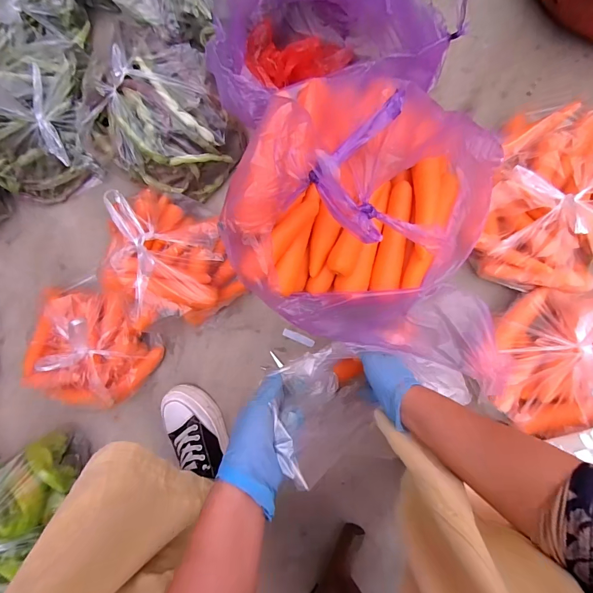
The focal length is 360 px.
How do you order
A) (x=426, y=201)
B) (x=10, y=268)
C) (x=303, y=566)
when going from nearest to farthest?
(x=426, y=201)
(x=303, y=566)
(x=10, y=268)

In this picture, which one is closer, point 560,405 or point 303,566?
point 560,405

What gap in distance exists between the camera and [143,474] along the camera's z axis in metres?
0.470

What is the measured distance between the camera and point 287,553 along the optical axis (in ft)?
2.148

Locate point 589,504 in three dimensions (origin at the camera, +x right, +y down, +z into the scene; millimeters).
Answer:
(210, 149, 260)

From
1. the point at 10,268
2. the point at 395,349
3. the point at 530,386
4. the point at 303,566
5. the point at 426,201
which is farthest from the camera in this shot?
the point at 10,268

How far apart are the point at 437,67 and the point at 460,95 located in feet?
0.594

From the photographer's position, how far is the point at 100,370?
63.6 cm

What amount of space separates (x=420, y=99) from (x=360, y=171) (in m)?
0.097

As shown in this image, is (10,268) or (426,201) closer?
(426,201)

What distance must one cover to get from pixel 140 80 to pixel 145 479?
1.864 feet

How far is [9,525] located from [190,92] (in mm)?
767

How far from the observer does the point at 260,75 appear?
0.545 meters

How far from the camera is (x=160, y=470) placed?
19.65 inches

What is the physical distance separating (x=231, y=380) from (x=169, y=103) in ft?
1.535

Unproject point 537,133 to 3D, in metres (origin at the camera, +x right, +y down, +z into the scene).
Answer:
(0.349, -0.237, 0.524)

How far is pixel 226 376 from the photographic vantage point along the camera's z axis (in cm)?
66.7

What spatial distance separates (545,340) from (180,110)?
0.633 m

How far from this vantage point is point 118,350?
65.4cm

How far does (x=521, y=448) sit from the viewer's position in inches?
11.69

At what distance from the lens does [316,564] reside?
25.61 inches

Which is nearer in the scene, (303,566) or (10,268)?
(303,566)

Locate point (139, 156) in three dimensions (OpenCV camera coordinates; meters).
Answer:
(-0.251, -0.223, 0.577)
